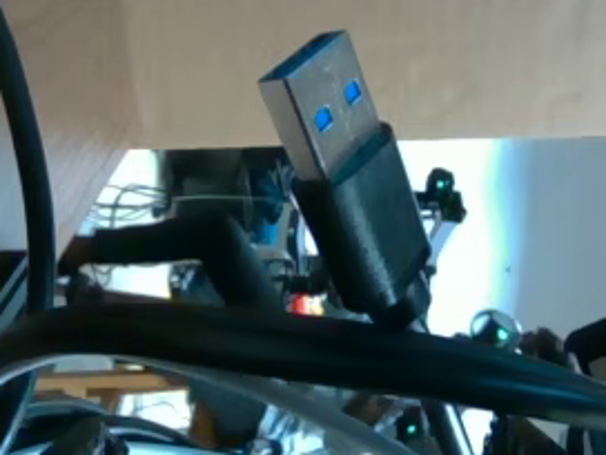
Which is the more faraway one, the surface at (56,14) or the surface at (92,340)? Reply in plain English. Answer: The surface at (56,14) is further away.
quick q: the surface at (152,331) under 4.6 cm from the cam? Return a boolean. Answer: False
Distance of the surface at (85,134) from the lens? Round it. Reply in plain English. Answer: About 67 cm.
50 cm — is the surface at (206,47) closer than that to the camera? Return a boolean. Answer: False
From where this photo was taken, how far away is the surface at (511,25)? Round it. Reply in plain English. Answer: Approximately 76 cm.
